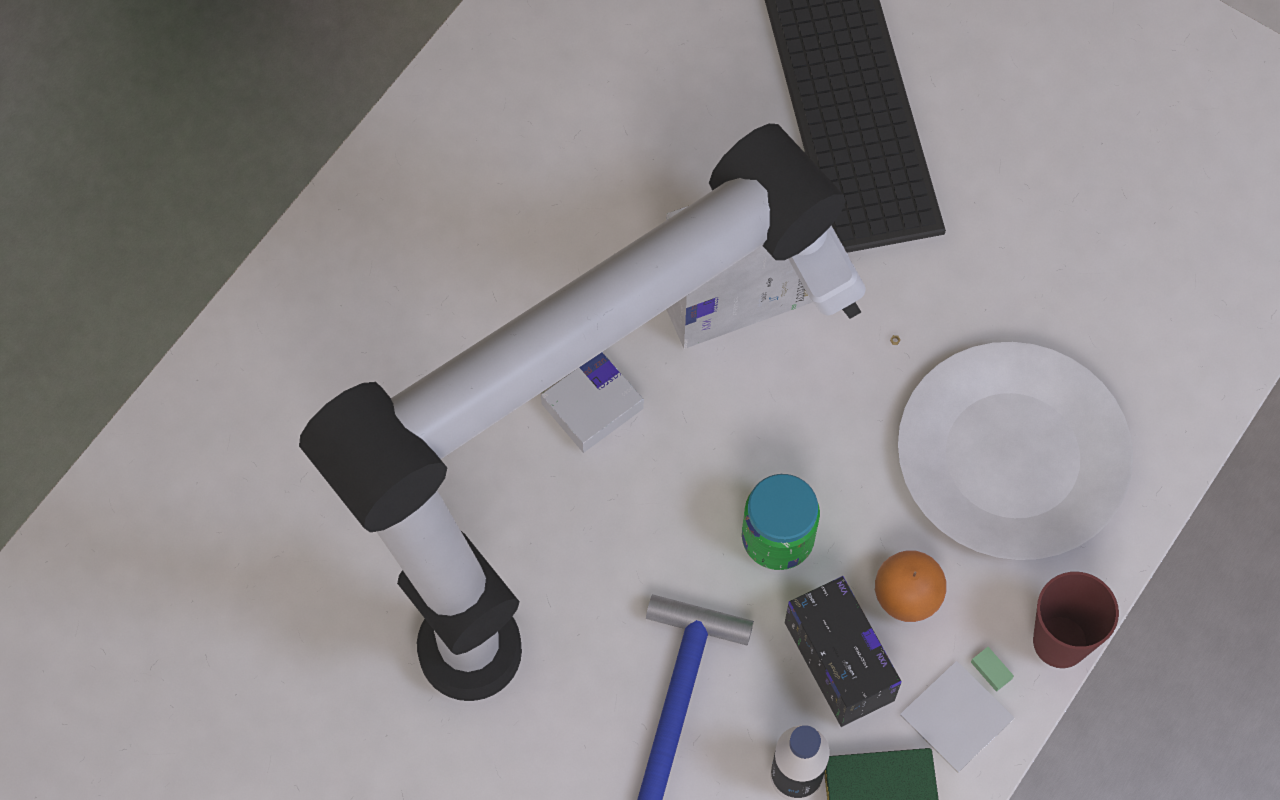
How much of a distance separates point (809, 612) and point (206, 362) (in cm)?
72.3

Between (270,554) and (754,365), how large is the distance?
0.564 metres

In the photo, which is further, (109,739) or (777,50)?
(777,50)

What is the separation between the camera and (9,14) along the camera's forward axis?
3695 millimetres

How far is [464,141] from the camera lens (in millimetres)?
2780

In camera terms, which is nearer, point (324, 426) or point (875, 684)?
point (324, 426)

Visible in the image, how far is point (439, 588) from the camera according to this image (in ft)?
7.296

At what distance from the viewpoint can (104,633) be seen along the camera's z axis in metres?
2.551

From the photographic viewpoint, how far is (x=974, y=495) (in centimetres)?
261.1

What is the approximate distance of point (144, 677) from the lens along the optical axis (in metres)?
2.533

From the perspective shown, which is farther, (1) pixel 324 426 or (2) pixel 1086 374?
(2) pixel 1086 374

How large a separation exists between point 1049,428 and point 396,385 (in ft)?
2.340

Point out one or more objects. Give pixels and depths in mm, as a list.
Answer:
- cup [1073, 618]: 2552 mm
- hammer [683, 678]: 2508 mm

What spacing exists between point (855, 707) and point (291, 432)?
681 mm

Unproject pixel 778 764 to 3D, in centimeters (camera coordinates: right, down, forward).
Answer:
(13.7, 36.1, 240.5)

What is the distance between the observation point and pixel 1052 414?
2.648m

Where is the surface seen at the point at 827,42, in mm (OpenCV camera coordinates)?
(217, -414, 2814)

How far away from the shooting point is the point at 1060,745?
326.1 centimetres
